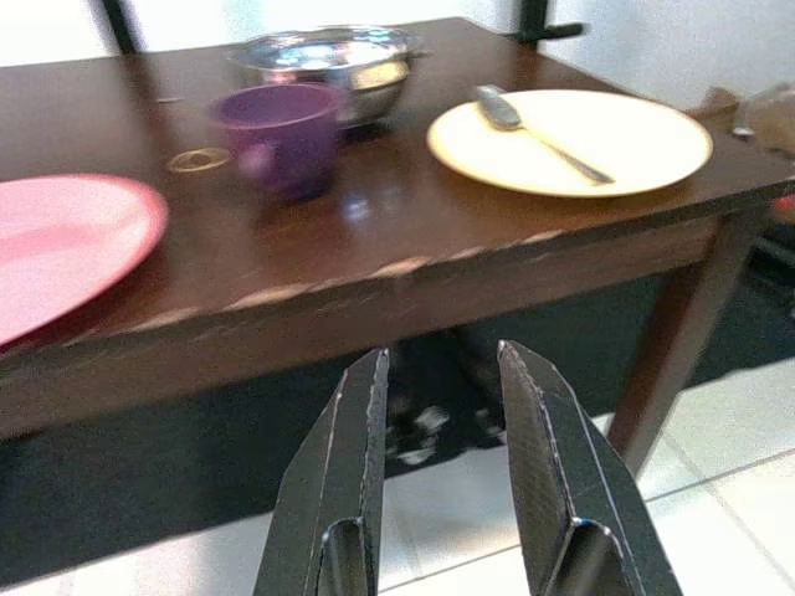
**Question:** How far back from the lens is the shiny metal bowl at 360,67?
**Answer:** 43.1 centimeters

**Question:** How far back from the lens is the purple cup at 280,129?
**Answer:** 34.3 centimeters

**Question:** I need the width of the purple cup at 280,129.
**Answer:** 7.9 centimeters

